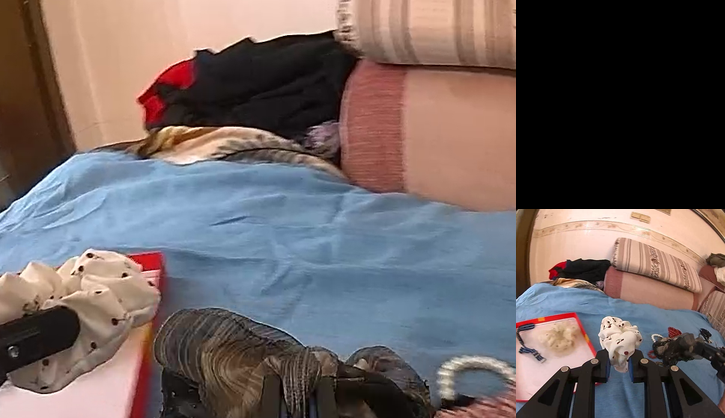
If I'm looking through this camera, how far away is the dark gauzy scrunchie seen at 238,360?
5.0 inches.
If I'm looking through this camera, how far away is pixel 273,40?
33.5 inches.
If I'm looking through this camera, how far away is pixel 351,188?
24.5 inches.
